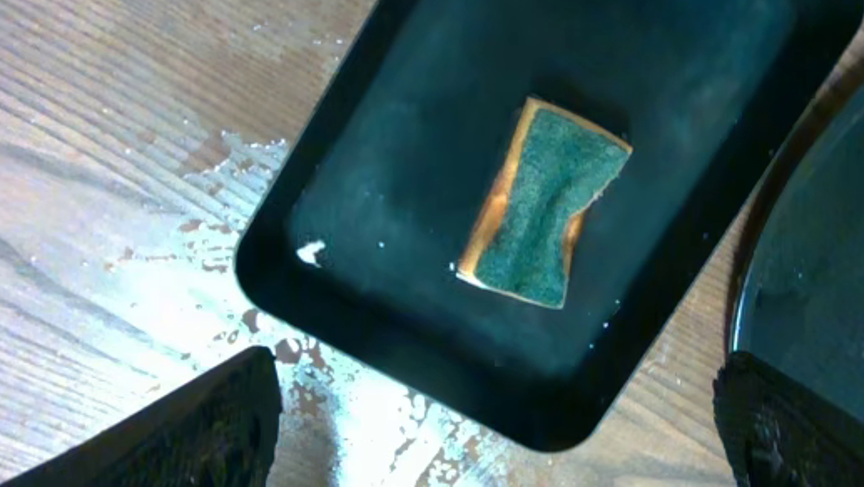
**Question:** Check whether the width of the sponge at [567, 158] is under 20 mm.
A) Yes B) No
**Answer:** B

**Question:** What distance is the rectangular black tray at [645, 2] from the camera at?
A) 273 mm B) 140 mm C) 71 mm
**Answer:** A

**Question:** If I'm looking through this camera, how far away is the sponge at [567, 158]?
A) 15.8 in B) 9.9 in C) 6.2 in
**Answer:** B

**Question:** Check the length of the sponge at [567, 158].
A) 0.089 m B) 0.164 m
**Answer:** A

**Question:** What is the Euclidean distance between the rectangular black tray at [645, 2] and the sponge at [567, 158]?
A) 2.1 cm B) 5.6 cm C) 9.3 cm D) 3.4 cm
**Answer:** C

